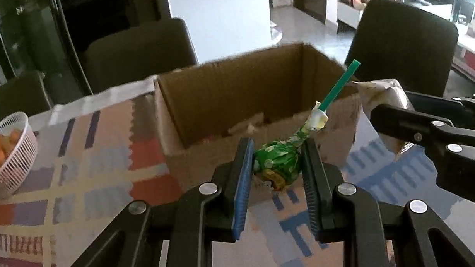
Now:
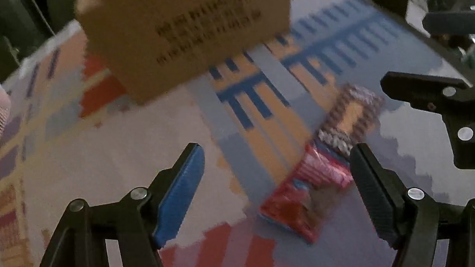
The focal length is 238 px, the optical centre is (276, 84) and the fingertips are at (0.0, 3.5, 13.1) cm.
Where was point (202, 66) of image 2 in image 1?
[266, 193]
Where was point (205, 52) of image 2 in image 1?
[272, 183]
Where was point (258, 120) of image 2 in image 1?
[316, 250]
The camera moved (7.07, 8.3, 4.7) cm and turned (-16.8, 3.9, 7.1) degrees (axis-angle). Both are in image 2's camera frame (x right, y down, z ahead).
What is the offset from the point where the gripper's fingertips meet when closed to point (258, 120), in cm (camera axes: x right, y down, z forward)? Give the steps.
Match in image 1: (316, 250)
Lens distortion: too large to triangulate
Depth ≈ 24.7 cm
Right of the camera = (x - centre x) * depth / focal length = (258 - 276) * 24.7 / 238 = -1.9 cm
Down from the camera = (y - centre y) * depth / focal length = (120 - 84) * 24.7 / 238 = 3.7 cm
Offset = (right, down, depth) - fingertips = (-1.9, 3.7, 24.7) - (0.0, 3.5, 13.1) = (-1.9, 0.2, 11.6) cm
Between the fingers? no
